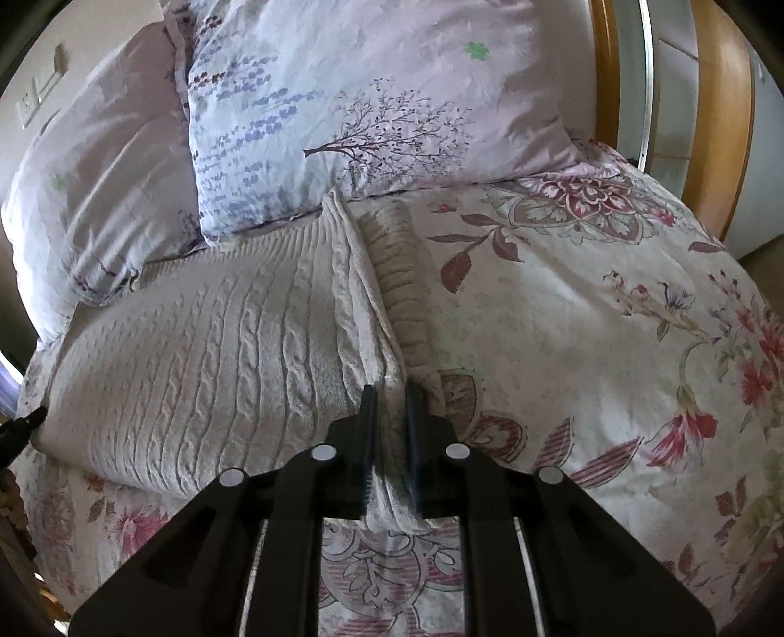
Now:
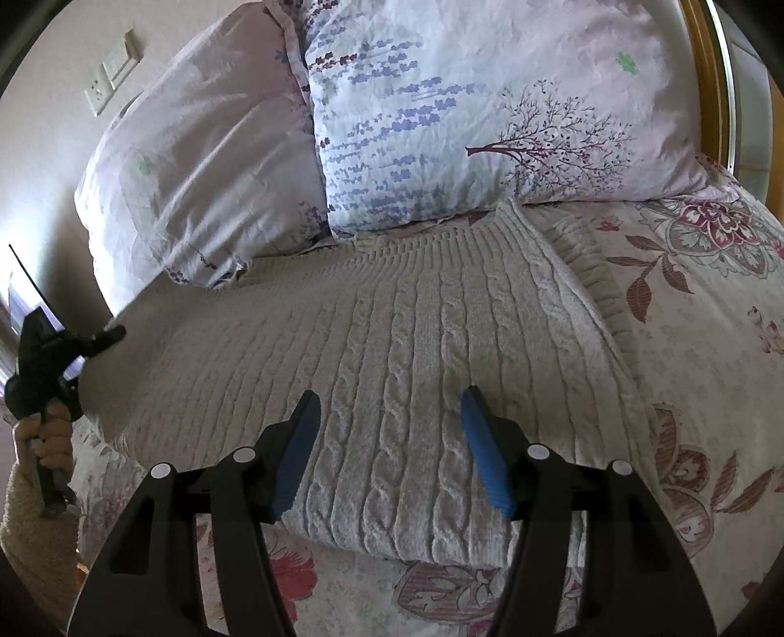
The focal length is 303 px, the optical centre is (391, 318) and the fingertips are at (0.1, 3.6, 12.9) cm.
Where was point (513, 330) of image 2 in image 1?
[301, 309]
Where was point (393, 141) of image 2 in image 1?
[245, 150]
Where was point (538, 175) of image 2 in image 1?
[371, 167]
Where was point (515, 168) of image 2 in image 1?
[348, 164]
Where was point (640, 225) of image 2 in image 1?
[481, 204]
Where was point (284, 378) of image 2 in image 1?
[143, 362]
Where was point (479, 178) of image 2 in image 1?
[317, 176]
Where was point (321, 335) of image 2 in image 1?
[171, 325]
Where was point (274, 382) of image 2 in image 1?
[137, 366]
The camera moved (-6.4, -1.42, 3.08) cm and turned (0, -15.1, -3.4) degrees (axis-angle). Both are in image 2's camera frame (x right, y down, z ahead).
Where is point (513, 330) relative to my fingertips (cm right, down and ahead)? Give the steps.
Same point in image 1: (301, 309)
Lens distortion: too large to triangulate
Estimated depth ≈ 13.4 cm
Right of the camera ≈ 5.7 cm
Down from the camera ≈ 0.5 cm
From the fingertips = (right, down, depth) - fingertips = (5.7, 0.5, 13.4) - (0.1, 3.6, 12.9) = (5.6, -3.1, 0.5) cm
Between the fingers? no
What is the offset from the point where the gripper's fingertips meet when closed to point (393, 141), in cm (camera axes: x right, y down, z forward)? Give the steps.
Same point in image 1: (245, 150)
Lens distortion: too large to triangulate
Estimated depth ≈ 22.0 cm
Right of the camera ≈ 0.2 cm
Down from the camera ≈ -14.6 cm
From the fingertips = (right, down, depth) - fingertips = (0.2, -14.6, 22.0) - (0.1, 3.6, 12.9) = (0.1, -18.2, 9.1) cm
Between the fingers? no
